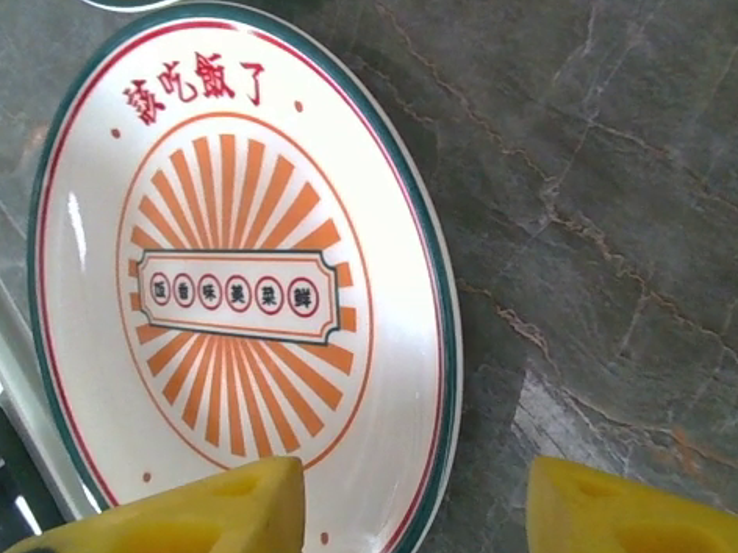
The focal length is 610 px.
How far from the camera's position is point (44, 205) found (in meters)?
0.23

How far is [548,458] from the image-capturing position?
87 mm

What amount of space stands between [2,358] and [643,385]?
0.937 ft

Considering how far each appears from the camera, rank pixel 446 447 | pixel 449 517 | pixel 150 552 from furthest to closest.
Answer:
pixel 449 517, pixel 446 447, pixel 150 552

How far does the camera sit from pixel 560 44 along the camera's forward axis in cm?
12.7

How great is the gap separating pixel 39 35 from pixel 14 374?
0.496ft

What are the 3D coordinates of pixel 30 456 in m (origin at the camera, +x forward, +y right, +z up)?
(0.294, -0.155, -0.083)

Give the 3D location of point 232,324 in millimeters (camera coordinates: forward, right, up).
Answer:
(191, -42, -14)

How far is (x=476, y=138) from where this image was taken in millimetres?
142

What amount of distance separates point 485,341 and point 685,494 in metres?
0.05

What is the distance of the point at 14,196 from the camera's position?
0.889 ft

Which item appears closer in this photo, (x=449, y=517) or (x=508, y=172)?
(x=508, y=172)

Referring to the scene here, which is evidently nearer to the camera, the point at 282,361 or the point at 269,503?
the point at 269,503

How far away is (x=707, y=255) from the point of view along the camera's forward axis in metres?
0.12

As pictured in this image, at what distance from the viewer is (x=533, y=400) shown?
14.2cm

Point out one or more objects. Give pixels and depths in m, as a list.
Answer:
- sunburst plate (247,300): 0.186 m

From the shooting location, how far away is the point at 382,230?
14.7 centimetres

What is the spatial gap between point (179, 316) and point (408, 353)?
0.306 feet
